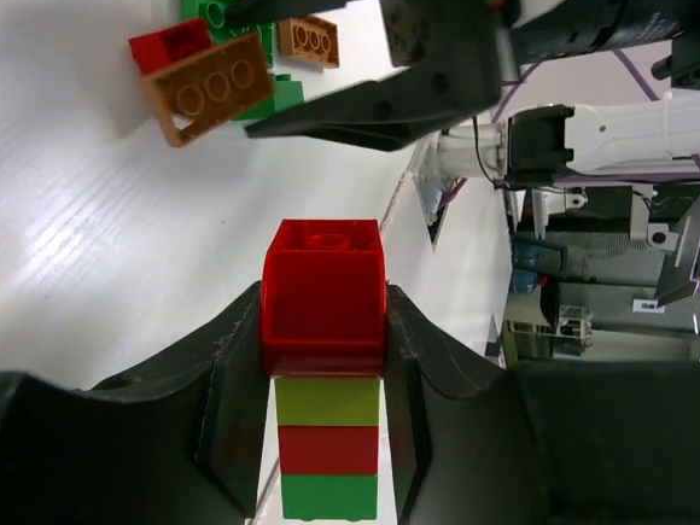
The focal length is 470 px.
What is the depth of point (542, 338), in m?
5.060
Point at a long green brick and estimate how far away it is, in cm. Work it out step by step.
Position in the image: (313, 497)
Opposite edges: (282, 497), (376, 498)
Apparent size = sqrt((376 - 282)**2 + (498 - 497)**2) = 94 px
Real size ~ 3.2 cm
Distance from the camera = focal length * real size / apparent size = 470 * 3.2 / 94 = 16.0 cm
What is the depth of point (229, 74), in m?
0.221
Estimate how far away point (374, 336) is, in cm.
12.3
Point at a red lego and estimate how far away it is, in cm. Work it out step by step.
Position in the image: (324, 286)
Opposite edges: (261, 298), (385, 298)
Apparent size = 385 - 261 = 124 px
Real size ~ 3.3 cm
Distance from the camera = focal length * real size / apparent size = 470 * 3.3 / 124 = 12.5 cm
